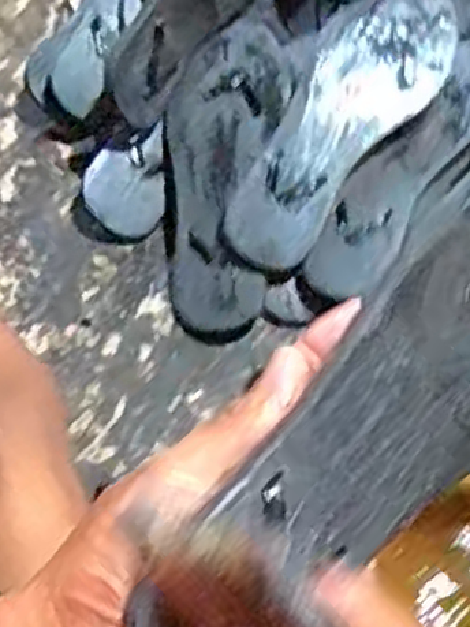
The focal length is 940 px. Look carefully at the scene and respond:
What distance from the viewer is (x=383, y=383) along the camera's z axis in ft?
1.097

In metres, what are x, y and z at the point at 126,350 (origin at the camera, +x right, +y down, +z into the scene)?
(-0.079, 0.027, 0.690)

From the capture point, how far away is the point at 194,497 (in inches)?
12.04

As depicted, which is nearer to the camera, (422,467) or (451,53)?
(422,467)

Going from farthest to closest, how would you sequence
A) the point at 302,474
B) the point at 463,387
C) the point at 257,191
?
the point at 257,191 > the point at 463,387 > the point at 302,474

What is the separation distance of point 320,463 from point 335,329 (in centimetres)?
4.8

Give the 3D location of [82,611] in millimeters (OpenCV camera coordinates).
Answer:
(-48, 94, 296)

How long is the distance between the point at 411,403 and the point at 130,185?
431mm

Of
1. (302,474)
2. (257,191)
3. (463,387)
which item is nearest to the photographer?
(302,474)

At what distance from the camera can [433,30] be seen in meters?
0.702

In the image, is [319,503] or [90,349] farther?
[90,349]

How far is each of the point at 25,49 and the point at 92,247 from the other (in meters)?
0.208

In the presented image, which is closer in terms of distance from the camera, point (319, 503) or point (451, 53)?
point (319, 503)

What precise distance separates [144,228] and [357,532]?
1.437 ft

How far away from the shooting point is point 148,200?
2.388 ft

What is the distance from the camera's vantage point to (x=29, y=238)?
73.0cm

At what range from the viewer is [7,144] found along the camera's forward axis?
0.767 meters

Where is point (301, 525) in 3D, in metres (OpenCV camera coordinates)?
(0.022, 0.072, 0.316)

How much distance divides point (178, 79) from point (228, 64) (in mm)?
42

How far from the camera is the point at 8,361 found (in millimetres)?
433

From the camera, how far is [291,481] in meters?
0.317

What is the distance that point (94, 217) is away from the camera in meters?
0.725

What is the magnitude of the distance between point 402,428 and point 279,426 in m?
0.049
